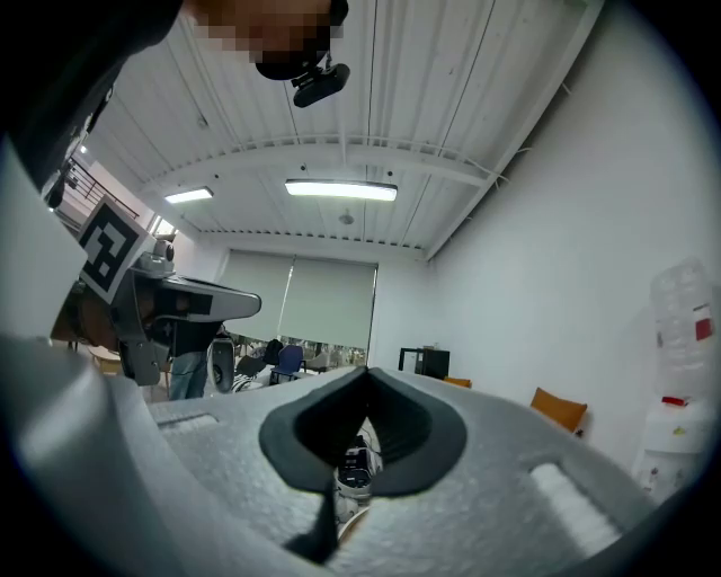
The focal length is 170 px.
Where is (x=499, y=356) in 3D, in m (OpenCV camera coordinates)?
(1.381, 0.737, 1.366)

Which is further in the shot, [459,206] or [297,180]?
[459,206]

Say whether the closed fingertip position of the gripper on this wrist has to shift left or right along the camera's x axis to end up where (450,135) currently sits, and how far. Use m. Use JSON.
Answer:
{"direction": "right", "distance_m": 0.899}

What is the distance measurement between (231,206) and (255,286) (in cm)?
178.9

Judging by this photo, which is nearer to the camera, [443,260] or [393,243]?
[443,260]

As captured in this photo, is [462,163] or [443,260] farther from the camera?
[443,260]

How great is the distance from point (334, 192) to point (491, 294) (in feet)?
7.113

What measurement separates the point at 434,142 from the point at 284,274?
360.0cm

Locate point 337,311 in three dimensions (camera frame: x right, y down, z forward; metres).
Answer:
(-0.559, 0.576, 3.512)

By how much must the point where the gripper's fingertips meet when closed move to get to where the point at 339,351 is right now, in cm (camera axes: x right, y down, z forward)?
(-49.0, 131.8, 320.7)

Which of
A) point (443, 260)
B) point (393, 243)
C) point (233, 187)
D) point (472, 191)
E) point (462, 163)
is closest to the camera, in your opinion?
point (462, 163)

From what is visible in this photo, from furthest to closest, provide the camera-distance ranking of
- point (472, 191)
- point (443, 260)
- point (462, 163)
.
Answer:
point (443, 260) → point (472, 191) → point (462, 163)

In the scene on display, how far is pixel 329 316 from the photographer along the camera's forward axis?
347.9cm

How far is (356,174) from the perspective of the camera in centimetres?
196.5

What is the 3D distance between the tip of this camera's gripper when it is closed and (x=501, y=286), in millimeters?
2039

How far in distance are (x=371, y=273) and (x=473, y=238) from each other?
2193 millimetres

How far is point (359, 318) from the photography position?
11.468ft

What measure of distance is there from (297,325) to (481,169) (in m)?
4.019

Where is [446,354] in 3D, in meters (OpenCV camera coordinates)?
(1.282, 1.086, 2.353)

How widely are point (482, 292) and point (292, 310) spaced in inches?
135.49

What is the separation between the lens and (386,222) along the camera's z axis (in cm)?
291.2

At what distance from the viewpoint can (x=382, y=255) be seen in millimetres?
3584

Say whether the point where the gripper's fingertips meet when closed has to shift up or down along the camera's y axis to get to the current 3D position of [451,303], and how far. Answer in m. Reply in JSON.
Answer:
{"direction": "down", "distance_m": 0.270}

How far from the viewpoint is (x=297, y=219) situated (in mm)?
2991

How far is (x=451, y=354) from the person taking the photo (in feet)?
7.736

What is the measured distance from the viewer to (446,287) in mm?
2862

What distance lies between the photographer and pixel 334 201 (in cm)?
250.1
